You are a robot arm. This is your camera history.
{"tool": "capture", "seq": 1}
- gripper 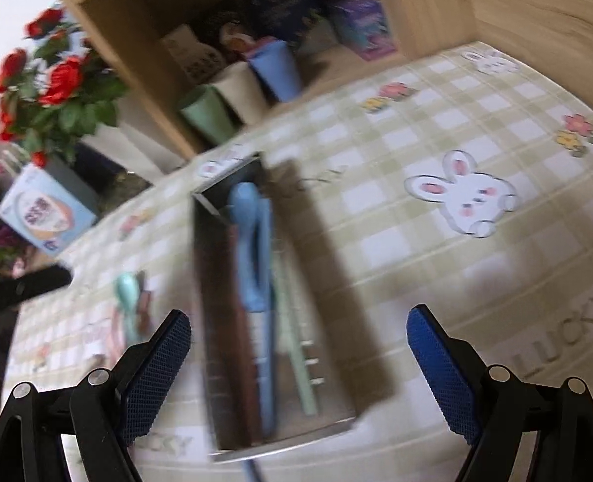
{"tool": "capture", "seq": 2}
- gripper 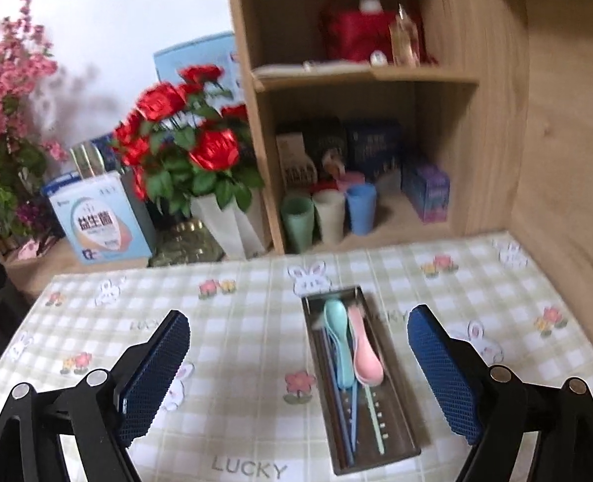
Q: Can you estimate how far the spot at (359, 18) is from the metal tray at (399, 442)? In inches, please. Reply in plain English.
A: Taking depth into account, the metal tray at (399, 442) and the spot at (359, 18) are 30.6 inches apart.
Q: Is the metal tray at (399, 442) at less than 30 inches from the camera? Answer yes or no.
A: Yes.
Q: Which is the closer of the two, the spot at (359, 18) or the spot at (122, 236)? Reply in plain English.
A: Between the spot at (359, 18) and the spot at (122, 236), the one more in the foreground is the spot at (359, 18).
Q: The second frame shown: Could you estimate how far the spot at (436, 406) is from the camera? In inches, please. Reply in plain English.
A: The depth at the spot at (436, 406) is 12.8 inches.
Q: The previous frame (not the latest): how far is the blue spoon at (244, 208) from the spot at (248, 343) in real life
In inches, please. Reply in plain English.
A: Measured point to point, the spot at (248, 343) and the blue spoon at (244, 208) are 5.7 inches apart.
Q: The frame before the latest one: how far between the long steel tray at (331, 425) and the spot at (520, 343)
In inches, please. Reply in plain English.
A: A straight line from the long steel tray at (331, 425) to the spot at (520, 343) would be 5.1 inches long.
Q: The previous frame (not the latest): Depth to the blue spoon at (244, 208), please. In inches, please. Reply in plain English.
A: In camera coordinates, the blue spoon at (244, 208) has a depth of 12.5 inches.
